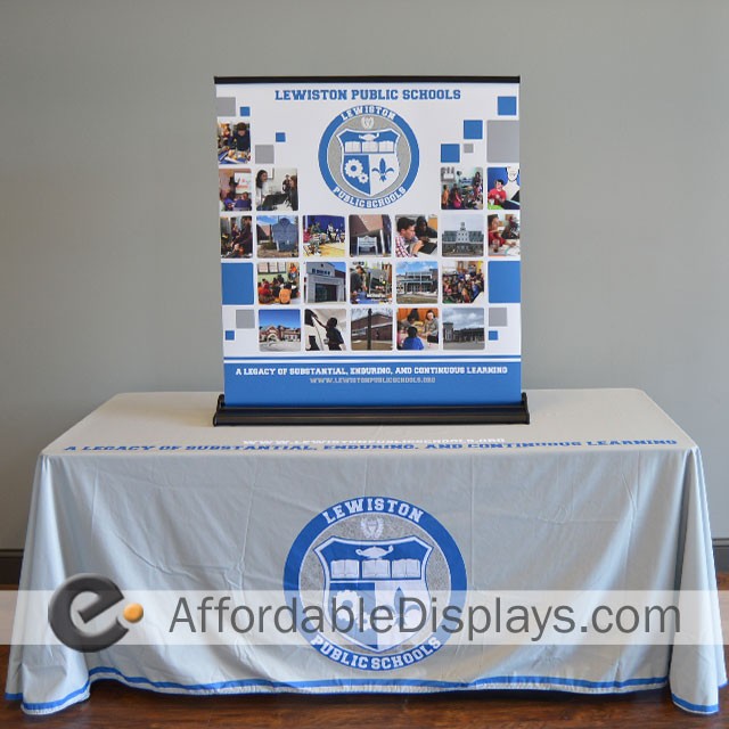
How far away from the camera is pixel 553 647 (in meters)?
2.28

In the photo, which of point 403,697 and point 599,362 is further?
point 599,362

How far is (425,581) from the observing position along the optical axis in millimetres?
2254

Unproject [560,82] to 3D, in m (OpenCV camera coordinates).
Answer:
(0.63, -0.90, 2.89)

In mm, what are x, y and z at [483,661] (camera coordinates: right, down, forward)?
(300, 749, 2289)

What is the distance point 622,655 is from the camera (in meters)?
2.26

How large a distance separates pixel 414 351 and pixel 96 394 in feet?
3.92

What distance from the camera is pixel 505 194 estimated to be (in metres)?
2.43

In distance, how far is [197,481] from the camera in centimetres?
223

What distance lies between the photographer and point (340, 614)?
7.44ft

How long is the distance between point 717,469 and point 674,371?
377mm

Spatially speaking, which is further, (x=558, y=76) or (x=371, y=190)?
(x=558, y=76)

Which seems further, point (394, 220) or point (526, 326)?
point (526, 326)

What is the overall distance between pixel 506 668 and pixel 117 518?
1.04 m

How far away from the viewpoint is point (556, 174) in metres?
2.94

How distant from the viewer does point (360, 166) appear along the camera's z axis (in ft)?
7.91

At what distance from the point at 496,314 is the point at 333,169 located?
59 cm

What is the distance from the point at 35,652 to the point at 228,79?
1.54 m

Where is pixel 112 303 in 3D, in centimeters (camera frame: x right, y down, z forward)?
(-83, -20, 300)

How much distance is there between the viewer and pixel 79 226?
2.95 metres

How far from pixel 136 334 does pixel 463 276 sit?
3.86 ft
